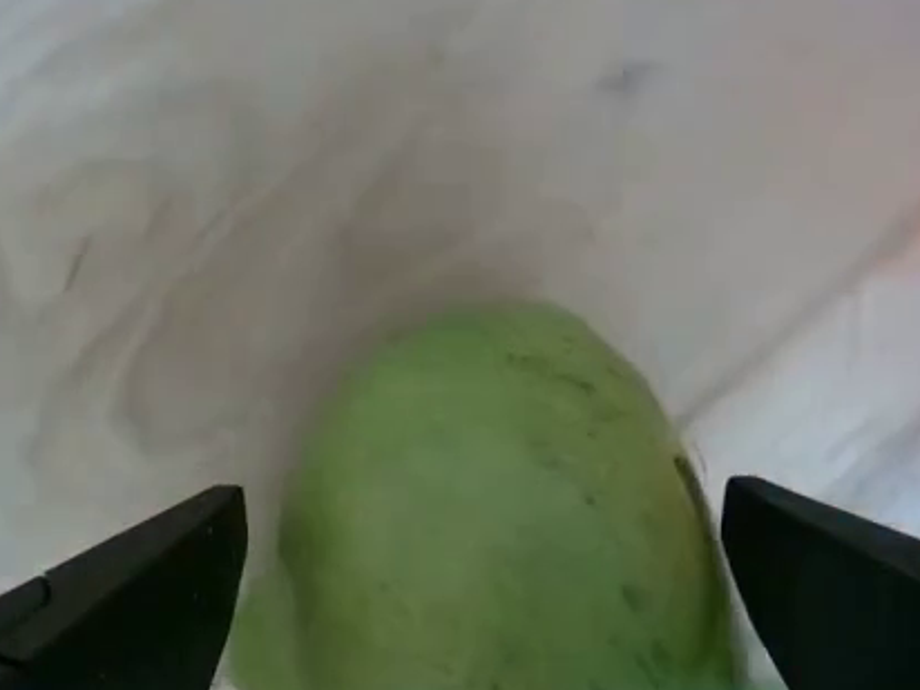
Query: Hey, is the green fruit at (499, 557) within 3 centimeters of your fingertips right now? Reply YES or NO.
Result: YES
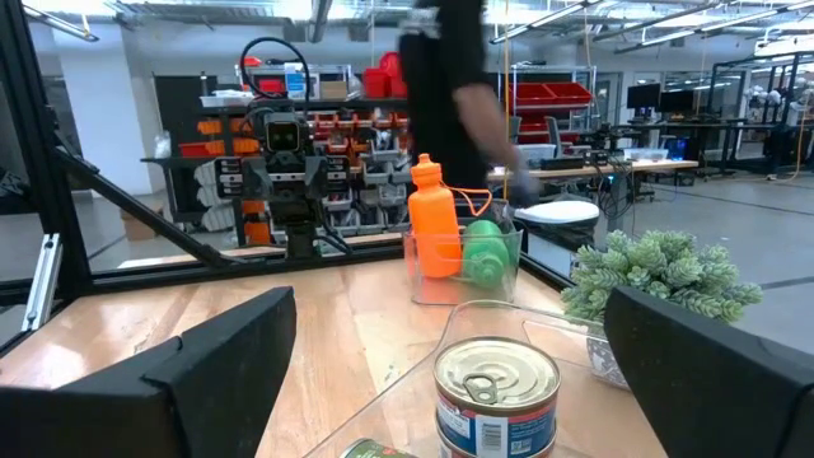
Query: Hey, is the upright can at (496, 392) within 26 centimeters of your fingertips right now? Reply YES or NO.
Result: YES
